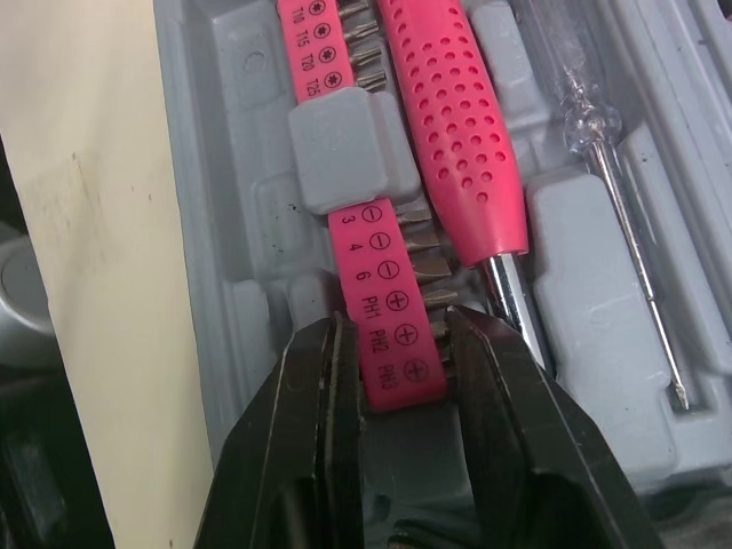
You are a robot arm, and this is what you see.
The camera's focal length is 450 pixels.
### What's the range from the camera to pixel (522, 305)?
~10.1cm

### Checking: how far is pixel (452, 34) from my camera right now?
~11.2cm

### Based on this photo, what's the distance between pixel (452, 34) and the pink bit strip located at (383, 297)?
~6.7cm

